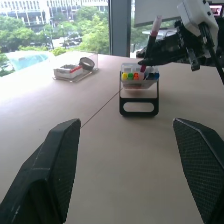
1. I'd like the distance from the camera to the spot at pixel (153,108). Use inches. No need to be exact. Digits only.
14
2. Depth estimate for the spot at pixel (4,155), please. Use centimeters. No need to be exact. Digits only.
29
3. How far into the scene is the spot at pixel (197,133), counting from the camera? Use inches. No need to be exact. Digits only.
3
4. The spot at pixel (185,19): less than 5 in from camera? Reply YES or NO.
NO
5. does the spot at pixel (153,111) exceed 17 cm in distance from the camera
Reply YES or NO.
YES
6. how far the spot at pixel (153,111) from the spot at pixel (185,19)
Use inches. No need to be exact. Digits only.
7
